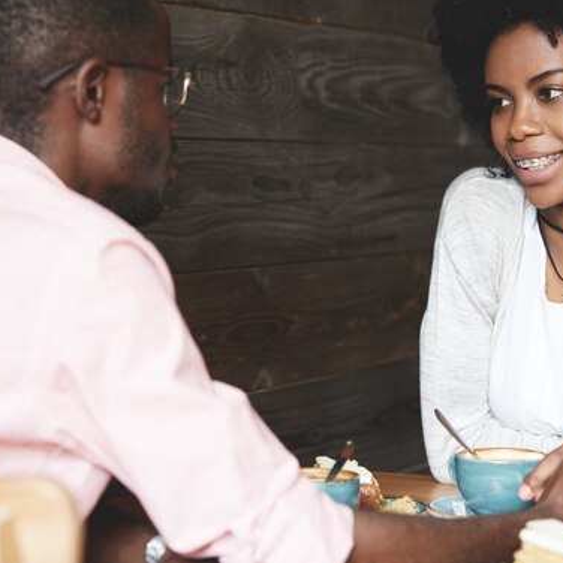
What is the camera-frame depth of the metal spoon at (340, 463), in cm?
130.0
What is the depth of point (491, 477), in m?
1.285
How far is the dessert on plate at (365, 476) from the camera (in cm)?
143.0
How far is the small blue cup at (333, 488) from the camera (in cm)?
122.8
